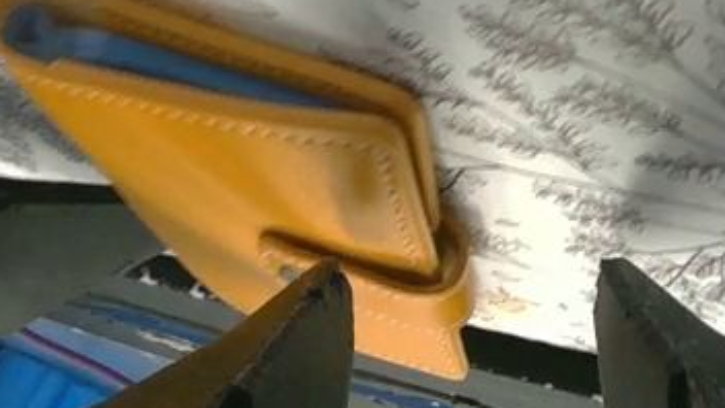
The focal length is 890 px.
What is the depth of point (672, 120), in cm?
11.8
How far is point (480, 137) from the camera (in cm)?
14.2
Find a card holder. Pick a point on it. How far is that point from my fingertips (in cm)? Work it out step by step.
Where the fingertips would meet: pixel (473, 274), depth ≈ 14.9 cm
Card holder: pixel (260, 149), depth ≈ 14.0 cm
Ahead = object depth − fingertip depth = 14.0 − 14.9 = -0.9 cm
Right of the fingertips ≈ -3.3 cm
Down from the fingertips ≈ -2.1 cm
Total distance = √(ahead² + right² + down²) = √((-0.9)² + (-3.3)² + (-2.1)²) = 4.0 cm
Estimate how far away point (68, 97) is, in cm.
14.8
